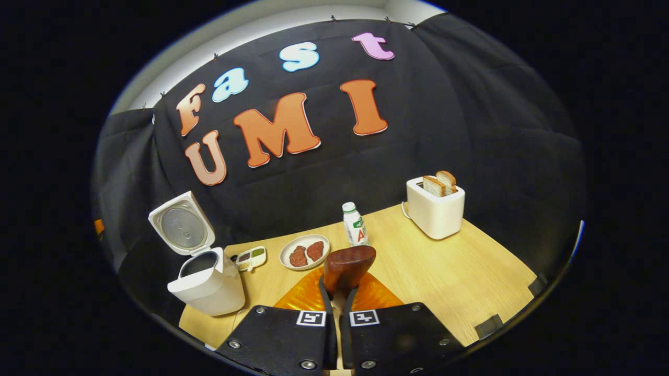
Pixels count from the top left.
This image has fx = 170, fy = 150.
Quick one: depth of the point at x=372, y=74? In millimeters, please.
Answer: From where the picture was taken, the point at x=372, y=74 is about 580 millimeters away.
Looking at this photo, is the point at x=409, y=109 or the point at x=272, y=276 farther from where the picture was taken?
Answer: As for the point at x=409, y=109 and the point at x=272, y=276, the farther away is the point at x=409, y=109.
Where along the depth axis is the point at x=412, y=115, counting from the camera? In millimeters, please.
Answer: From the lens, the point at x=412, y=115 is about 651 millimeters away.
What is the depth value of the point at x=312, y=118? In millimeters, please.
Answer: Looking through the camera, the point at x=312, y=118 is about 656 millimeters away.
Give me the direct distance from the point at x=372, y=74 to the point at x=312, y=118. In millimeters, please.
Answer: The 3D distance between the point at x=372, y=74 and the point at x=312, y=118 comes to 378 millimeters.
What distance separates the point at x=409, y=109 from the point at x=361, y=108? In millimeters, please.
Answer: Straight-line distance, the point at x=409, y=109 to the point at x=361, y=108: 229 millimeters.
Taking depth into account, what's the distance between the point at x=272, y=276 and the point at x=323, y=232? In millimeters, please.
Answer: The distance from the point at x=272, y=276 to the point at x=323, y=232 is 314 millimeters.
